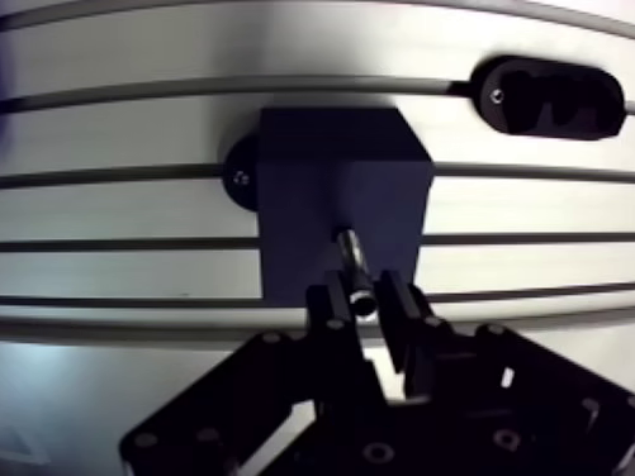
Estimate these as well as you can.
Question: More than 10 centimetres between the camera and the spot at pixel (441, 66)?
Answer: Yes.

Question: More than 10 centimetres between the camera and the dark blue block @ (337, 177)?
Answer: Yes.

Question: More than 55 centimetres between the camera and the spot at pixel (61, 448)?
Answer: No.

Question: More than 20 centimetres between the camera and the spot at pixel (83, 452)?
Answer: Yes.

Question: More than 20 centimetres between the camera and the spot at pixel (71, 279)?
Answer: Yes.

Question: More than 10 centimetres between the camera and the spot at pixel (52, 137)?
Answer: Yes.

